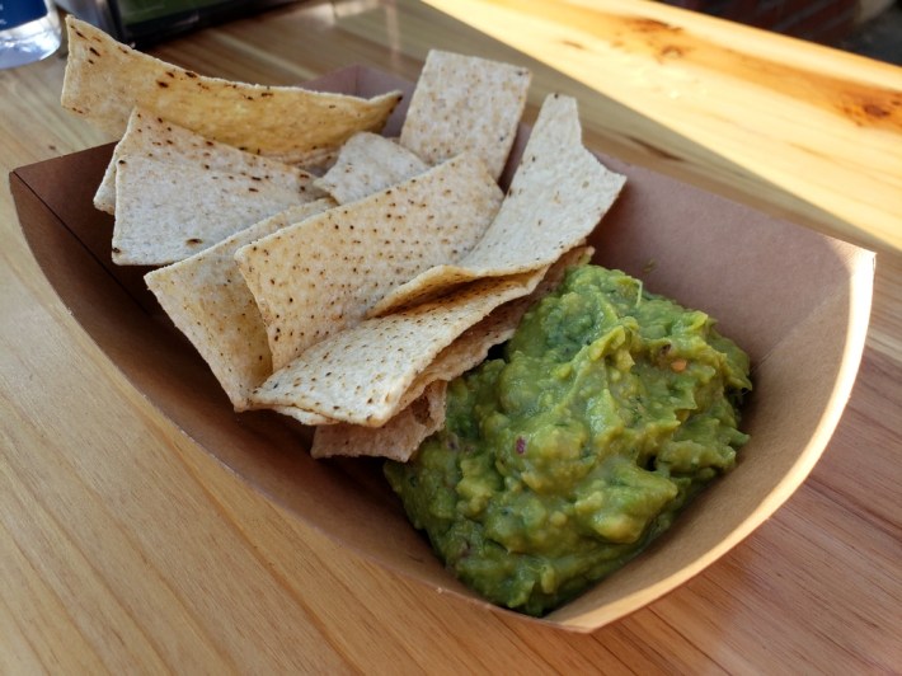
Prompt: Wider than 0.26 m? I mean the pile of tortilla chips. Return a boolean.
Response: False

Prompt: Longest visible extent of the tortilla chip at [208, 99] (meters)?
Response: 0.082 m.

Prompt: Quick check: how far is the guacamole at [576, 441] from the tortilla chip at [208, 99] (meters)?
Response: 0.139 m.

